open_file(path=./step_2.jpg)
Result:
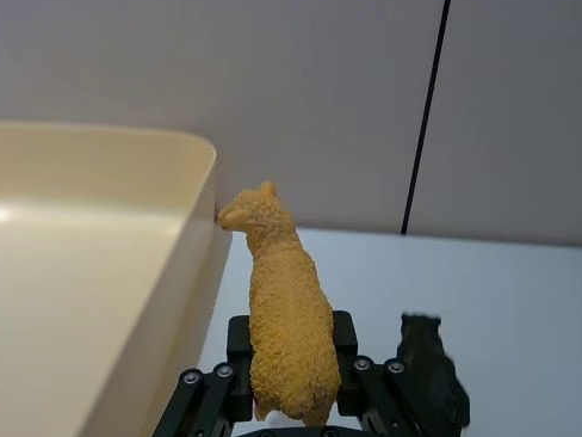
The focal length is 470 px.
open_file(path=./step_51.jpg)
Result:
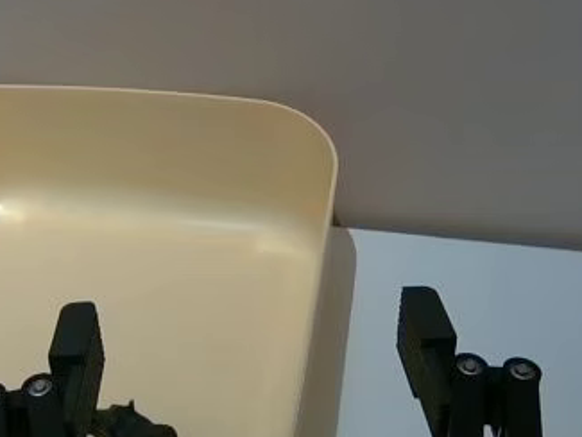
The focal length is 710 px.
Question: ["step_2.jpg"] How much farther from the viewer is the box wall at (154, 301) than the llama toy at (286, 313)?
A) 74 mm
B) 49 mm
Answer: A) 74 mm

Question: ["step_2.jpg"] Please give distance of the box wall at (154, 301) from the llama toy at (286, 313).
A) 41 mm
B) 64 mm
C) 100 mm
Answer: C) 100 mm

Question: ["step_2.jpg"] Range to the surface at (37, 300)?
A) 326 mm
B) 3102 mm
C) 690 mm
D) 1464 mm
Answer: A) 326 mm

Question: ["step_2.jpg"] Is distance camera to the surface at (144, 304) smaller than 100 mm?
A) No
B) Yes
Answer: A) No

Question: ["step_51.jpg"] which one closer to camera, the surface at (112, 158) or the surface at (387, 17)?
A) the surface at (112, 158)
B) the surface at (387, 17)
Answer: B) the surface at (387, 17)

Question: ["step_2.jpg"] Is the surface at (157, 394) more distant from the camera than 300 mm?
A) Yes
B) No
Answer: B) No

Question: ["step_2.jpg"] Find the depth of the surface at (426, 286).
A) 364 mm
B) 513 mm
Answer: A) 364 mm

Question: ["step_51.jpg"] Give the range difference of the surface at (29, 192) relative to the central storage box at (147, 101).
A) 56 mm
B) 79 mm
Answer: A) 56 mm

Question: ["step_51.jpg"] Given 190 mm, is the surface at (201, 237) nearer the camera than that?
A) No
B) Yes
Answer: A) No

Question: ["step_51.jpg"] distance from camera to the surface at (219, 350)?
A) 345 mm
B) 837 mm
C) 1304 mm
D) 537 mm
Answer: A) 345 mm

